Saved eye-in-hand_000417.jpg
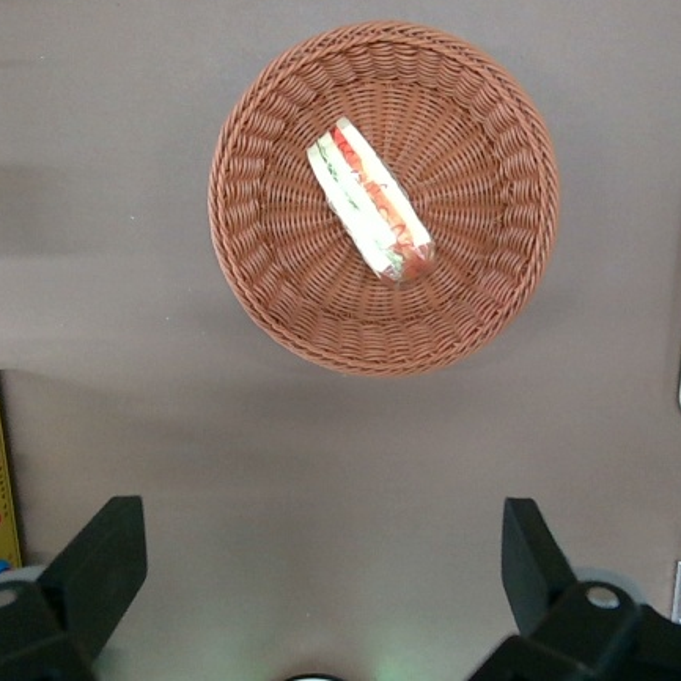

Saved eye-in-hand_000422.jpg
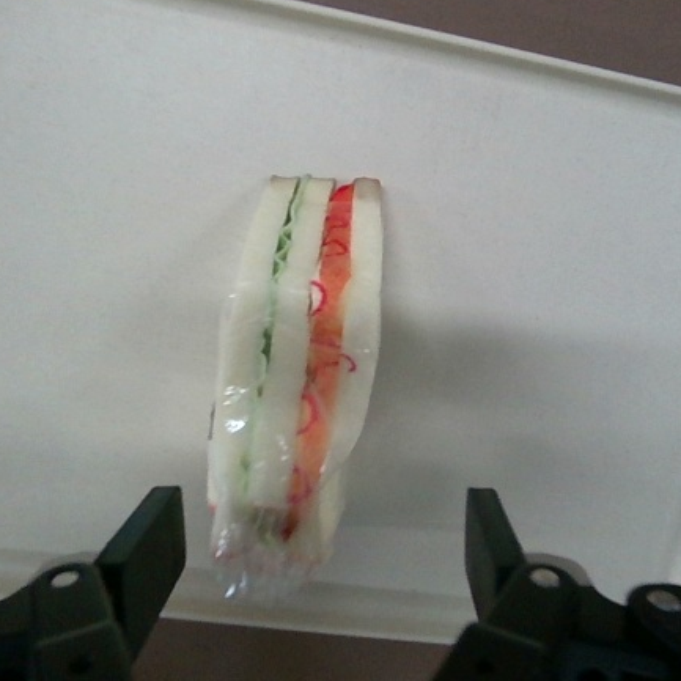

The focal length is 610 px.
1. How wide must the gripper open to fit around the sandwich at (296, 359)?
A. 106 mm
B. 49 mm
B
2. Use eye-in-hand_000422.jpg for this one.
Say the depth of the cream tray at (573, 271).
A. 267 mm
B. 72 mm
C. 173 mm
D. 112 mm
A
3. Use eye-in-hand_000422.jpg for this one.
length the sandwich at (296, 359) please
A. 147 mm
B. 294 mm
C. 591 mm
A
